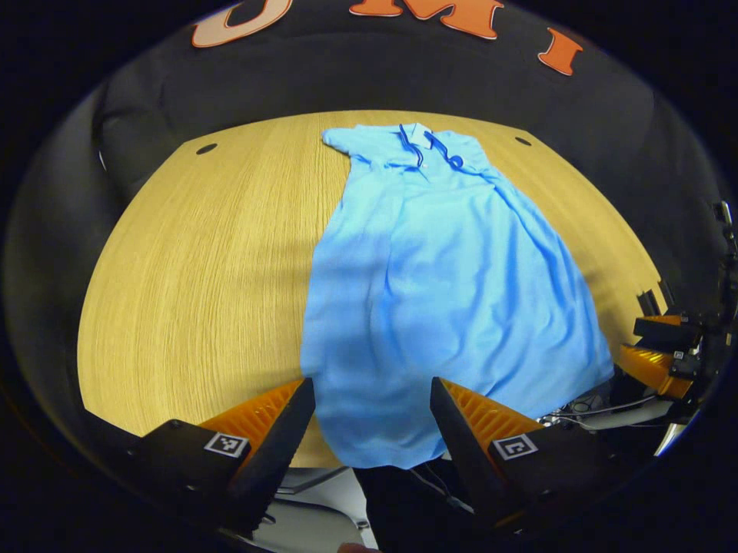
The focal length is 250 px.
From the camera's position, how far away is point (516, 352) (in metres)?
0.191

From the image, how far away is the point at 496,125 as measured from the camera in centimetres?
58.3

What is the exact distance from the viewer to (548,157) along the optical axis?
488 mm

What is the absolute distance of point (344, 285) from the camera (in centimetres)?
22.9

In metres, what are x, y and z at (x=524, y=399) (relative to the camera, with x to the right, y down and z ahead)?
(0.144, 0.129, 0.166)

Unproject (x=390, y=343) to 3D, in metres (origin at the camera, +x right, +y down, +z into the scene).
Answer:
(0.018, 0.064, 0.199)

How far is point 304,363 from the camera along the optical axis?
192 mm

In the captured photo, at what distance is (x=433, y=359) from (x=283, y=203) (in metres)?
0.278

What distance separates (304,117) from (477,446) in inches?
29.28

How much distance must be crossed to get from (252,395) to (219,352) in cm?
5.6

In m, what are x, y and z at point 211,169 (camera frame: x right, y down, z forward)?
(-0.310, -0.240, 0.366)

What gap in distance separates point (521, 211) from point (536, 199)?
0.094 metres

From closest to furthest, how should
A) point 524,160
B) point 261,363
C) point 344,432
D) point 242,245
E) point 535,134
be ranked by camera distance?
1. point 344,432
2. point 261,363
3. point 242,245
4. point 524,160
5. point 535,134

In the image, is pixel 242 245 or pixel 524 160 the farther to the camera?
pixel 524 160

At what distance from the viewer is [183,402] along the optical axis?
158mm

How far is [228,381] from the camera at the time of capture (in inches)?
7.01

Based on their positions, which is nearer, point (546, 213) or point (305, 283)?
point (305, 283)

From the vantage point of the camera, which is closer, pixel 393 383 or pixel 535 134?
pixel 393 383

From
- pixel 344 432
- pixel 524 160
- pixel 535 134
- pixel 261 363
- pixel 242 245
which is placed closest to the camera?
pixel 344 432

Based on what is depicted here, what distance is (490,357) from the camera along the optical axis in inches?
7.52

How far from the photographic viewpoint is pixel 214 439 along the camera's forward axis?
6.1 cm

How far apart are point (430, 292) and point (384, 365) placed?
8.9 cm

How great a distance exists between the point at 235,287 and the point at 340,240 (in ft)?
0.413
